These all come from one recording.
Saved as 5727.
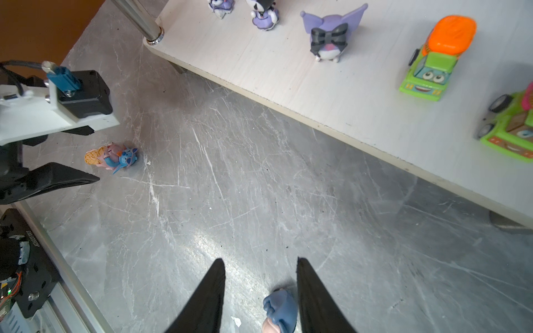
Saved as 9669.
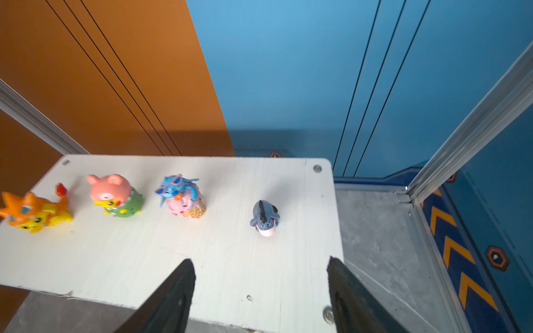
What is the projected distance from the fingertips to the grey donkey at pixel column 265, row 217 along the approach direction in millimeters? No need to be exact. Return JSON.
{"result_mm": 91}
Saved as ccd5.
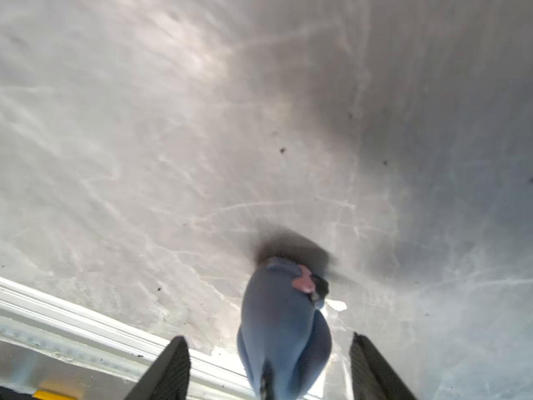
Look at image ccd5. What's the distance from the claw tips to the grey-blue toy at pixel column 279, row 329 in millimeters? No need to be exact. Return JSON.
{"result_mm": 13}
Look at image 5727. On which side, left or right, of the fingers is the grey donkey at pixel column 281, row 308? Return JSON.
{"result": "right"}
